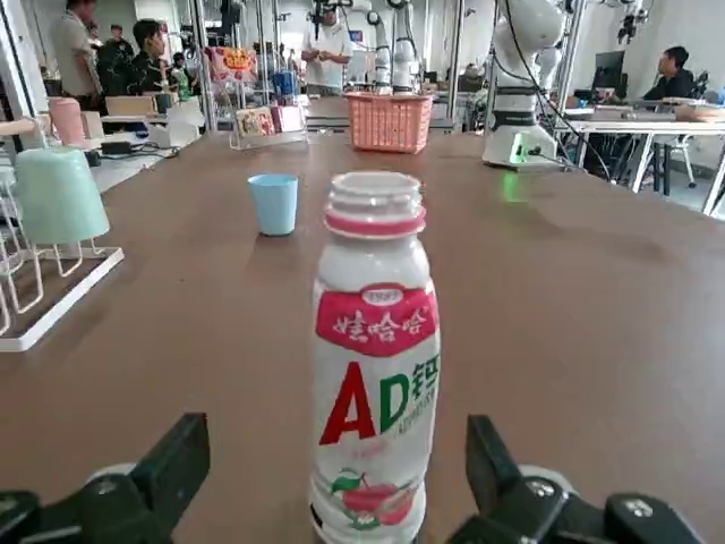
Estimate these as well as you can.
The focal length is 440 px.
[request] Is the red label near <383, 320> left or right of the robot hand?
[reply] right
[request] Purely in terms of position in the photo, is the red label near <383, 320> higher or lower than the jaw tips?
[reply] higher
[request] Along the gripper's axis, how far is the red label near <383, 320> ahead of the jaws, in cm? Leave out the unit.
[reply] 1.7
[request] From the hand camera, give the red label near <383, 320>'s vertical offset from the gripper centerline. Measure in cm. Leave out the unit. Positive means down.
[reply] -3.3
